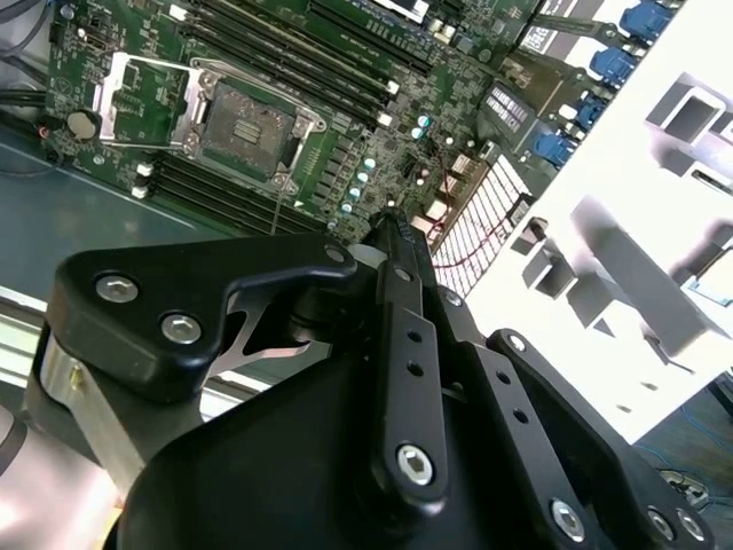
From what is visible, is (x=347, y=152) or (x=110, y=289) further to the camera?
(x=347, y=152)

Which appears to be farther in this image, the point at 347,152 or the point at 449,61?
the point at 347,152

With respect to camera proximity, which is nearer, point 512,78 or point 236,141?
point 512,78

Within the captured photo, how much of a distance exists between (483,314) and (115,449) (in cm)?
19.0

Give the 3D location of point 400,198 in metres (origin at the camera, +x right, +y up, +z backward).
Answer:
(0.028, 0.058, -0.360)

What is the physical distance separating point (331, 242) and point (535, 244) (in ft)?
0.418

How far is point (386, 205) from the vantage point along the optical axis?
0.363 metres

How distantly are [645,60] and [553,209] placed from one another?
6.5cm

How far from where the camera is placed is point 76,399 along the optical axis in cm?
7.8

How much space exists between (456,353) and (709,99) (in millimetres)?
305

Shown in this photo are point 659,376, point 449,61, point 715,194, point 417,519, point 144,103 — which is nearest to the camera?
point 417,519

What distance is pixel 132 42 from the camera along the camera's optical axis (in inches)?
12.18

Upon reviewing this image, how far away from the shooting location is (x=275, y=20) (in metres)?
0.297

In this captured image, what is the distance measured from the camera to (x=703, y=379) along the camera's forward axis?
477 millimetres

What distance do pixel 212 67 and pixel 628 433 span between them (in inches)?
22.57

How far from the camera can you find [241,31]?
30.0 centimetres

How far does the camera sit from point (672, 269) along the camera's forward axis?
403 millimetres

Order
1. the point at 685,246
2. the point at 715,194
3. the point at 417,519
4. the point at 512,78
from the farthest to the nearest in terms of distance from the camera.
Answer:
the point at 685,246 → the point at 715,194 → the point at 512,78 → the point at 417,519

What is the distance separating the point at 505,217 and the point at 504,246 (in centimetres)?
2.6

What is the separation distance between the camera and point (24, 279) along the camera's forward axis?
249 mm

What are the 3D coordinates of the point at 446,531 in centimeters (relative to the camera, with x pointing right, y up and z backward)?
(1.2, -3.8, -6.6)

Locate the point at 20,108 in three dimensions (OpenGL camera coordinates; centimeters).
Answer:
(-27.0, 12.8, -35.1)

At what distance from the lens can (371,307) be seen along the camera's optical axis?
0.363ft
